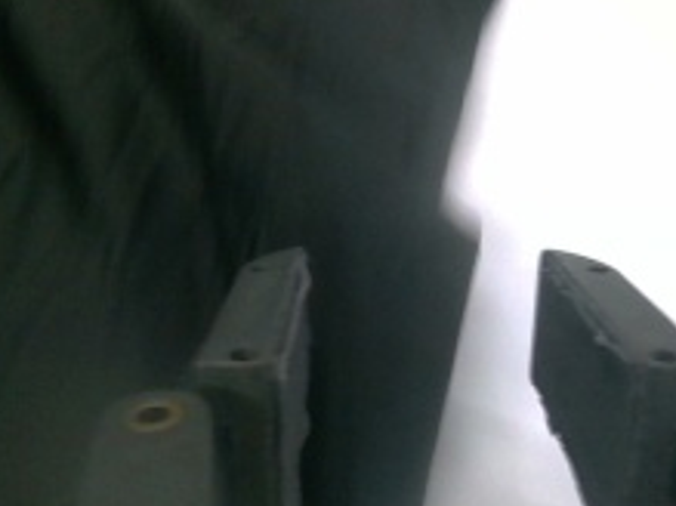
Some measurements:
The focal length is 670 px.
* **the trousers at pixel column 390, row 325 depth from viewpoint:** 154 mm
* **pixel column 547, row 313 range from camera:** 95 mm
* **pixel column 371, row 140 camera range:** 181 mm
